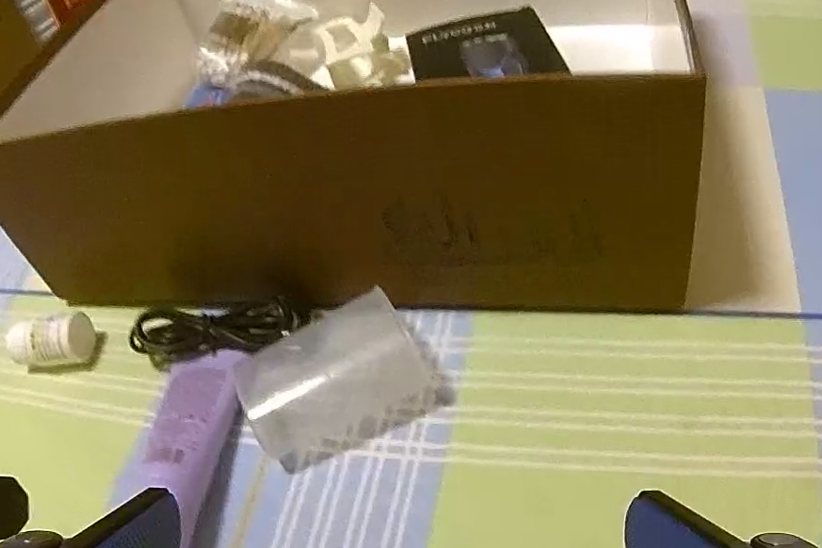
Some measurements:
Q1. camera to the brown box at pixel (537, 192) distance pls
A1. 0.248 m

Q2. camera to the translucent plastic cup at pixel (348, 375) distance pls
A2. 0.275 m

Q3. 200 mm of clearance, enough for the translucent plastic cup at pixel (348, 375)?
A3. Yes

